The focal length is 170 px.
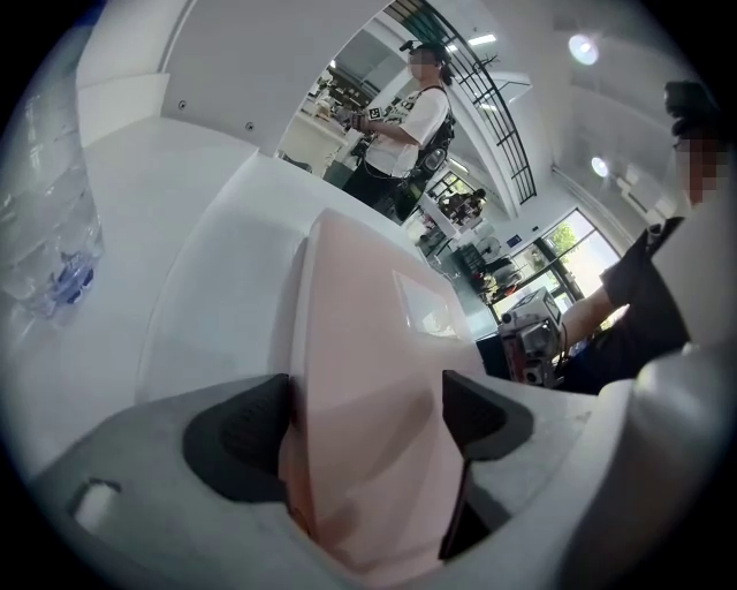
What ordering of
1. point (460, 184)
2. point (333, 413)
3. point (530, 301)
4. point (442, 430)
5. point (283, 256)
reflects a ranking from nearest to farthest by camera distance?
point (333, 413), point (442, 430), point (283, 256), point (530, 301), point (460, 184)

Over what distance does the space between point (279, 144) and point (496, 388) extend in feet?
1.257

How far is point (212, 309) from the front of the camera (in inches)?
3.37

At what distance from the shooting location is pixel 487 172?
334.8 cm

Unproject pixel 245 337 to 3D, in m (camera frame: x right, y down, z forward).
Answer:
(-0.075, 0.028, 0.092)

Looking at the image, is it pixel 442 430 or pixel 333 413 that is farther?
pixel 442 430

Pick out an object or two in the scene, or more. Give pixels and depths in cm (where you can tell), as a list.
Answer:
- clear water bottle [46, 232]
- pink box [358, 347]: 8.9 cm
- person [403, 116]

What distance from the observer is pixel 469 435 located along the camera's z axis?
5.4 cm

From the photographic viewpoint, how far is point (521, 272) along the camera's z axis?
3.752 meters

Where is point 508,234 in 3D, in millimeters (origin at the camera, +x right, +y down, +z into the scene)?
(4047, -1644, 4090)

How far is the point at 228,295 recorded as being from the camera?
0.318 feet

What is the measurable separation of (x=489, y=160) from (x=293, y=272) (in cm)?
515.8

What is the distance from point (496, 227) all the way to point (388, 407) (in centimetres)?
594.6

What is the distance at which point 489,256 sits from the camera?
420.2 cm

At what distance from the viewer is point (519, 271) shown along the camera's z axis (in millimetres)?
3772

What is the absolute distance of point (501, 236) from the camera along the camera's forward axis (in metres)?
4.180

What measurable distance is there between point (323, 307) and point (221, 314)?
6.7 cm

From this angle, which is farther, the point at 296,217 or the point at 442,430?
the point at 296,217
